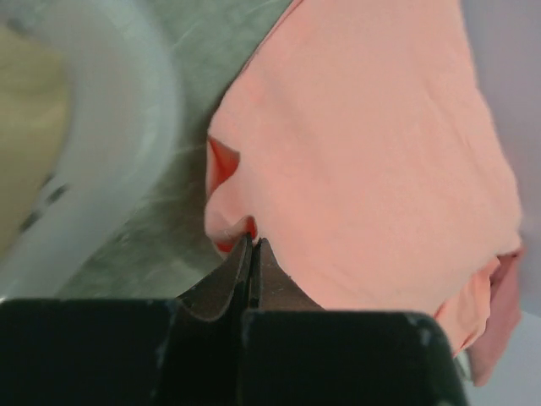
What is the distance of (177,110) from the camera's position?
20.9cm

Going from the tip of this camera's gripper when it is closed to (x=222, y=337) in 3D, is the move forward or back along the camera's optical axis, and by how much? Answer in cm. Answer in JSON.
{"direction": "back", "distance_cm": 9.9}

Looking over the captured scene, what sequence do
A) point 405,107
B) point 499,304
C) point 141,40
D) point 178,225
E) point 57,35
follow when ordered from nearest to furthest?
point 57,35
point 141,40
point 178,225
point 405,107
point 499,304

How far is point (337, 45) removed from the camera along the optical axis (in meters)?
0.282

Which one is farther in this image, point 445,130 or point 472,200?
point 472,200

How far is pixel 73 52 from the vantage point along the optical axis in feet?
0.526

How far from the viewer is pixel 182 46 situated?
8.03 inches

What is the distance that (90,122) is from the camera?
6.84 inches

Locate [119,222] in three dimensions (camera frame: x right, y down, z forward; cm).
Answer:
(-9.1, 1.0, 20.1)

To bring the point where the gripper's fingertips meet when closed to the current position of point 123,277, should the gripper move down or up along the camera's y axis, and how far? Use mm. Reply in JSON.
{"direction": "down", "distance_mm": 30}

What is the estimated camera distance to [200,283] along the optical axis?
0.091 metres

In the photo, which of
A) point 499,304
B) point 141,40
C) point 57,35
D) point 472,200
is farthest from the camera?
point 499,304

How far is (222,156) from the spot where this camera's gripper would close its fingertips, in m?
0.090

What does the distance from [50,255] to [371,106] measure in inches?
11.45

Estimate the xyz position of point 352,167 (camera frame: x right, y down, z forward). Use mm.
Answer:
(83, -37, 326)

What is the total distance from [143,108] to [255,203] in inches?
4.13

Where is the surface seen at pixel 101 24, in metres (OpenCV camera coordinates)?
(-0.084, -0.091, 0.165)

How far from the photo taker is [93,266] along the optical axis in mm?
200

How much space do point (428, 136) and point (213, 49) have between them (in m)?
0.287

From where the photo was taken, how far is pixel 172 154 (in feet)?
0.699

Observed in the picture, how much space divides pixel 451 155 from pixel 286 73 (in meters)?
0.282

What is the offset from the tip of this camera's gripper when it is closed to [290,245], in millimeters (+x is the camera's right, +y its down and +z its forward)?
(25, 19, 147)

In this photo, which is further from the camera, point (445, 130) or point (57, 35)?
point (445, 130)

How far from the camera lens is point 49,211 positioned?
16.7 cm

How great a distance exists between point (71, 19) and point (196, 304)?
0.522 ft

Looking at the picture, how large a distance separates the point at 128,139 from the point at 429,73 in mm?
336

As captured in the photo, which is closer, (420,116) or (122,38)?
(122,38)
